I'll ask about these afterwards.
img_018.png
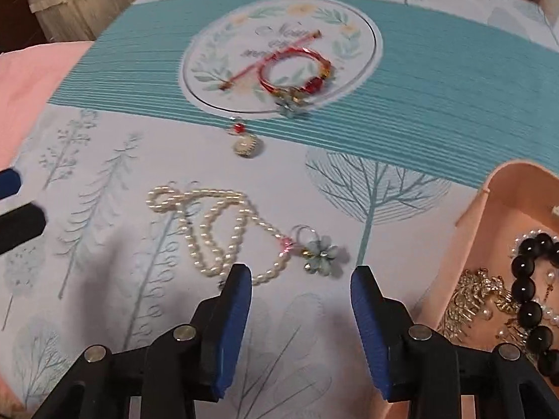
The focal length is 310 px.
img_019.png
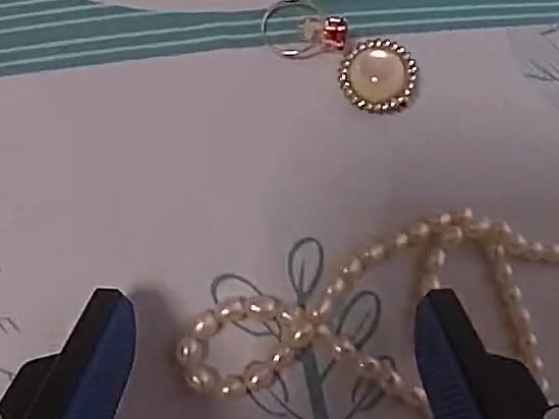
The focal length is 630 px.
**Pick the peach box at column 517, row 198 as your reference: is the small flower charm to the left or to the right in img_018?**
left

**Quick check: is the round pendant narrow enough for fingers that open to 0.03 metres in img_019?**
Yes

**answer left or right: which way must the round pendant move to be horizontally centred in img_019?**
left

